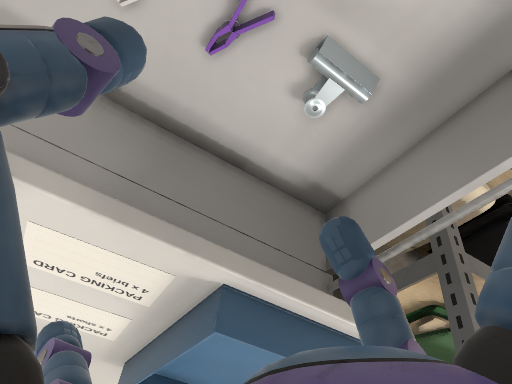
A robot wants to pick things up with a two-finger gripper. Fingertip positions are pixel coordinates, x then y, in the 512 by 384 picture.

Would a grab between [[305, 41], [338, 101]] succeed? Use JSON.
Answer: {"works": true}

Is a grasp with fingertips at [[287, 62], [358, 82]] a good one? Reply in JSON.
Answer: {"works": false, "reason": "finger_hits_object"}

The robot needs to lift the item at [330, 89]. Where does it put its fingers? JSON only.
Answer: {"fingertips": [[301, 68], [375, 99]]}

